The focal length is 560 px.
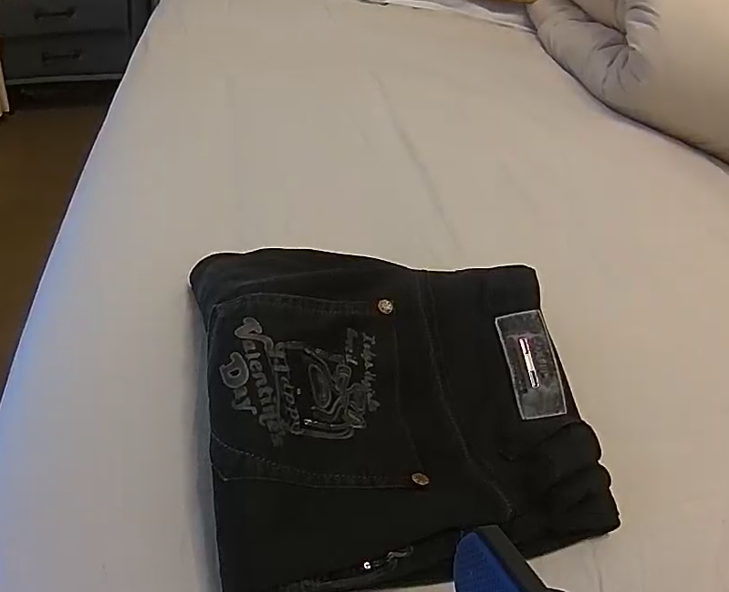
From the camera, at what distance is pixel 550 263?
0.604m

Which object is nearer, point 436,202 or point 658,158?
point 436,202

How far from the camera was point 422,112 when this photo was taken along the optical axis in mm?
817

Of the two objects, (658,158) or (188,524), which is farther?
(658,158)

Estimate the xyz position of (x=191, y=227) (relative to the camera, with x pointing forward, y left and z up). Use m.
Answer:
(0.517, 0.160, 0.067)

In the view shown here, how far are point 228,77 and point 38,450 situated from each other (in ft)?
2.084

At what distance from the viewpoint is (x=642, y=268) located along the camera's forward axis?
65.7 centimetres

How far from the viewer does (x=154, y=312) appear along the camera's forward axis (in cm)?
43.3

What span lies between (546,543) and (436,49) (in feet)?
3.274

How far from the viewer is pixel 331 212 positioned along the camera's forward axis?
0.578 m

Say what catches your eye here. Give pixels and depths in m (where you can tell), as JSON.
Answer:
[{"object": "black pants", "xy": [386, 421]}, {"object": "bed", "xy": [331, 148], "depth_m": 0.680}]

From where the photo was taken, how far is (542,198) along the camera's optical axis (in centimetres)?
71.1

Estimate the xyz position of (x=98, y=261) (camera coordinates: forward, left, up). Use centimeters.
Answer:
(45.9, 22.9, 3.5)

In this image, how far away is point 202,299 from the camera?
430 millimetres

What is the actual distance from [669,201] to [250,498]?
0.838m

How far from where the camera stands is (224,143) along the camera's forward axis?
643mm

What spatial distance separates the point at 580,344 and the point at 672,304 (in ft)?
0.673
